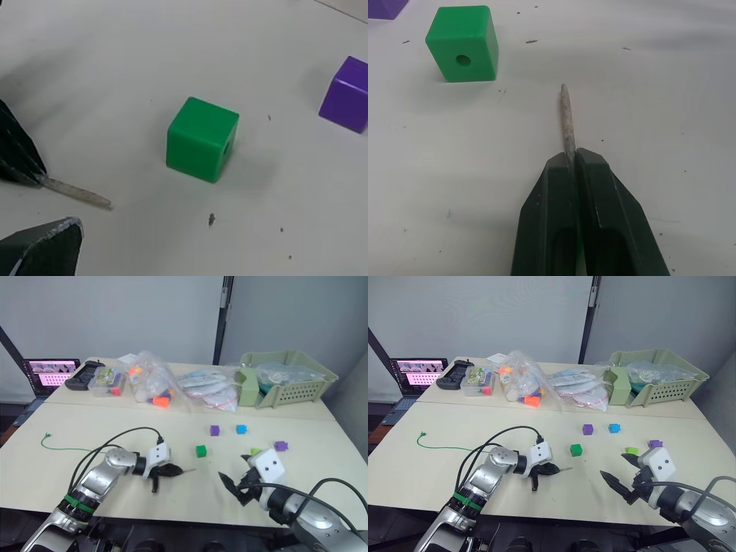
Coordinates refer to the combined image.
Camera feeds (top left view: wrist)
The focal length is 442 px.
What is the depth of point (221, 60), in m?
0.298
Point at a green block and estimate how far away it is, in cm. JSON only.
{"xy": [203, 139], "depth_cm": 21.6}
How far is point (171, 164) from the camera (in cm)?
23.7
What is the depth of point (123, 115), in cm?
26.0
